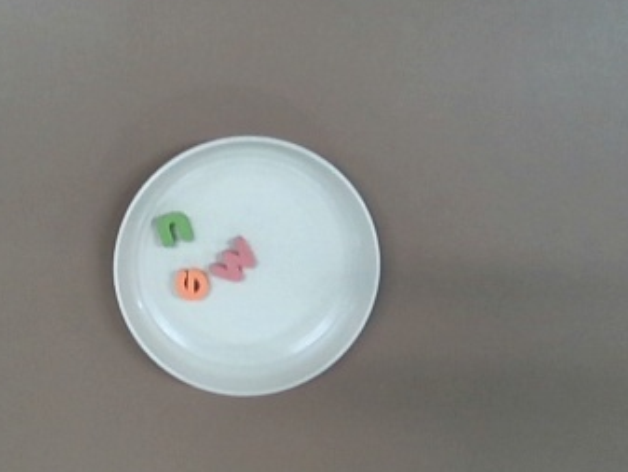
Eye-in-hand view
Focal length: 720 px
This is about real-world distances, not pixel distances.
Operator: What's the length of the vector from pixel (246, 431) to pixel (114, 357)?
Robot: approximately 0.125 meters
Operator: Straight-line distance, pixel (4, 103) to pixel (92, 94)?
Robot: approximately 0.064 meters
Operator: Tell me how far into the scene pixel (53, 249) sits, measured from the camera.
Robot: approximately 0.532 meters
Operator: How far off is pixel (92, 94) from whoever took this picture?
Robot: approximately 0.514 meters
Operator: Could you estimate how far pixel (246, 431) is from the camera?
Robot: approximately 0.586 meters
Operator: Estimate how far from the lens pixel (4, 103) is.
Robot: approximately 0.506 meters
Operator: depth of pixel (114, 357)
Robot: approximately 0.557 meters
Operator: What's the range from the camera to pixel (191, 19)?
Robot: approximately 0.515 meters
